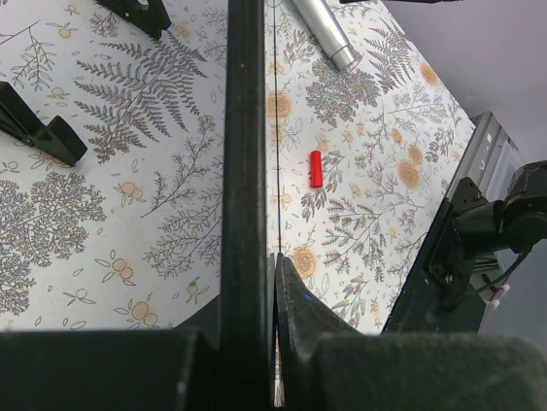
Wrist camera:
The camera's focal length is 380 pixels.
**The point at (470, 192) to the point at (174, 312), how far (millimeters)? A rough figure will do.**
Around 468 millimetres

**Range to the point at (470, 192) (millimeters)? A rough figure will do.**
Around 559 millimetres

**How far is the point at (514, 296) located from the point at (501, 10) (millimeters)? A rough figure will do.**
Around 430 millimetres

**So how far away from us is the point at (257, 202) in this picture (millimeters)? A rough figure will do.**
Around 67 millimetres

